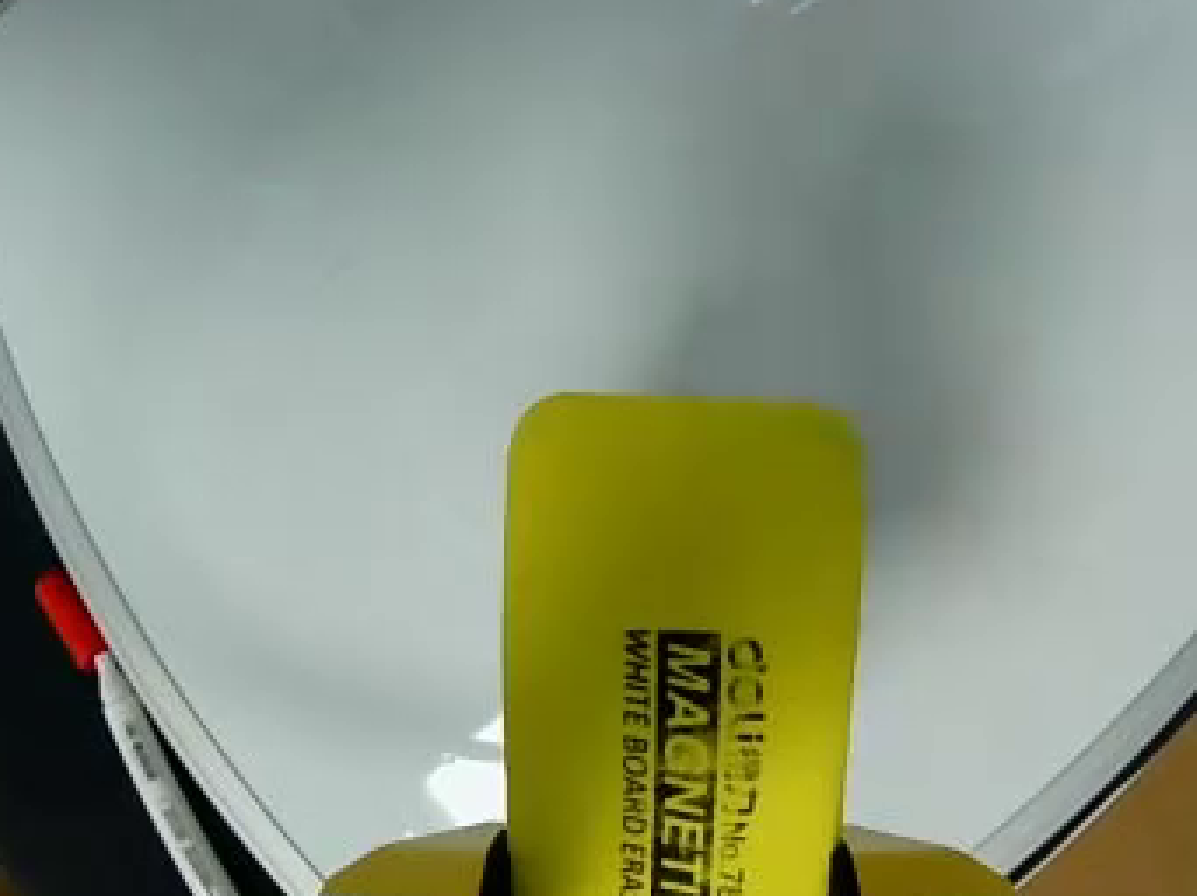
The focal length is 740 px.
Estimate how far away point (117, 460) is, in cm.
19.6
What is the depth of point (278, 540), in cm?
19.6
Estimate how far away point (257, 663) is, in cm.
19.7
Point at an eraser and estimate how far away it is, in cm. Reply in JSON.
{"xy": [684, 715], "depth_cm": 9.1}
